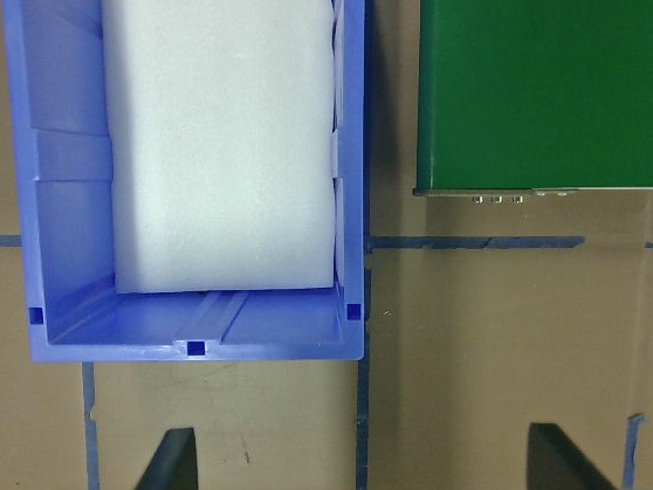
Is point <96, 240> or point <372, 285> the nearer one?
point <96, 240>

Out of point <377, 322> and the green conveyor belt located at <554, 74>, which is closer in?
the green conveyor belt located at <554, 74>

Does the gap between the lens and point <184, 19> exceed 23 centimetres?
yes

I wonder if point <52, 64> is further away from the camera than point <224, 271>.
no

